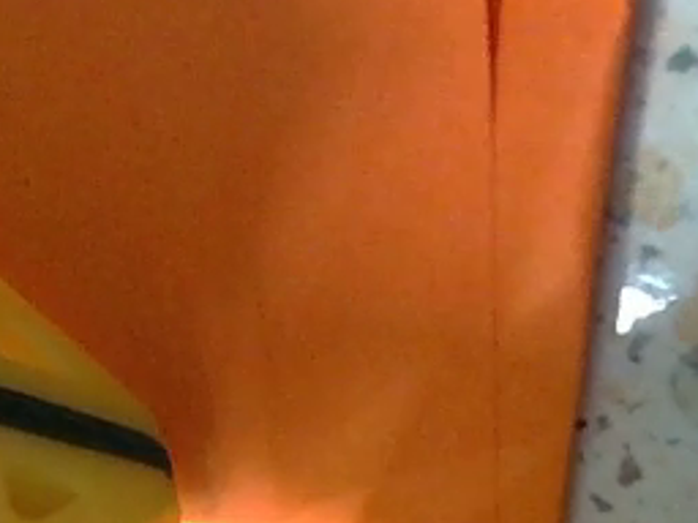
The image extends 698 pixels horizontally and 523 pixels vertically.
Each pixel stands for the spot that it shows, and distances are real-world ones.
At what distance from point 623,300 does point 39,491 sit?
0.125ft

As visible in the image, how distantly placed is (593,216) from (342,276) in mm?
18

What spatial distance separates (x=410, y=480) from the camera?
0.074 m

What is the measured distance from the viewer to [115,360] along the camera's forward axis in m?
0.087

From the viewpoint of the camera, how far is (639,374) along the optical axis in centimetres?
6.3

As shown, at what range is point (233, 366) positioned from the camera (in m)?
0.079

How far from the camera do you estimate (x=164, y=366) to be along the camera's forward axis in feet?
0.274

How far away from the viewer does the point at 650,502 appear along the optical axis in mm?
65

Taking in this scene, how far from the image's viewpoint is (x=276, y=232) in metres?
0.072

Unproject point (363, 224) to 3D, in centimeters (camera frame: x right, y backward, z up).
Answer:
(0.1, -6.8, 0.2)

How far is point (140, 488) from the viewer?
74 millimetres

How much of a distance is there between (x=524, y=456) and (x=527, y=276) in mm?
13

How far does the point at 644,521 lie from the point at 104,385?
41 mm

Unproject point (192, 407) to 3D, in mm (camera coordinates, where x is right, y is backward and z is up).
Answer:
(-12, -83, -12)

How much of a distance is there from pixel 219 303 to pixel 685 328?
34mm

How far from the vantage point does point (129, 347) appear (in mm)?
85

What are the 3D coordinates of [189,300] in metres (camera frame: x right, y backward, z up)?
(-0.012, -0.080, -0.003)

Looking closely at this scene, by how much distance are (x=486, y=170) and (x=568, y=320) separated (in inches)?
0.40
